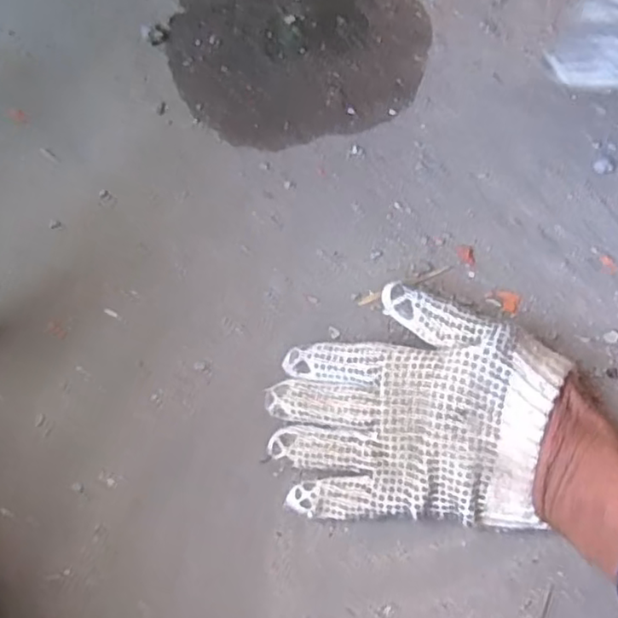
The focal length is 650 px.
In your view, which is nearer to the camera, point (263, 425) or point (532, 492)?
point (532, 492)

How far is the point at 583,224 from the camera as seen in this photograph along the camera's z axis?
0.39 meters

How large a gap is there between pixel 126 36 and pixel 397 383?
0.28m

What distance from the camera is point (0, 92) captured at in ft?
1.41

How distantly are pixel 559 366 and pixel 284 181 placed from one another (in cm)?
19.7

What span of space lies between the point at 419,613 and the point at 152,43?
384 mm

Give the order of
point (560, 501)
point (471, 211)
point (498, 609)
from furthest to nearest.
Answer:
1. point (471, 211)
2. point (498, 609)
3. point (560, 501)

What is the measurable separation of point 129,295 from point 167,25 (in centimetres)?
17.9

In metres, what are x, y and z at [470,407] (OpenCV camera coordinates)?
(0.084, 0.051, 0.333)

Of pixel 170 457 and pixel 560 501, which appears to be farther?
pixel 170 457

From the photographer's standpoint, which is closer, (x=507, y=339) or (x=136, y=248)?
(x=507, y=339)

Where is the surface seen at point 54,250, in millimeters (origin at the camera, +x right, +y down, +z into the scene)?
(-156, -36, 409)

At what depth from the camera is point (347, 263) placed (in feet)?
1.30

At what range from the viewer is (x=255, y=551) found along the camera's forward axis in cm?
37.5

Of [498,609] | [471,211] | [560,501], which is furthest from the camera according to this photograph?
[471,211]

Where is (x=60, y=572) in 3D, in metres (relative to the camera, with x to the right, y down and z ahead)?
(-0.141, 0.150, 0.379)

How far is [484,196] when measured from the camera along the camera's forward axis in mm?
397

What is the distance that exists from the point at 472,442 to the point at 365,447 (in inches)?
2.32

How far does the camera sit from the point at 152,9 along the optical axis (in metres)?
0.43

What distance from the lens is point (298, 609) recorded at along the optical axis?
14.42 inches

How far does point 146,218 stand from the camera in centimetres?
41.0

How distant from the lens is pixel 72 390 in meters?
0.40

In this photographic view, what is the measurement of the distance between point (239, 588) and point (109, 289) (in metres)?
0.19
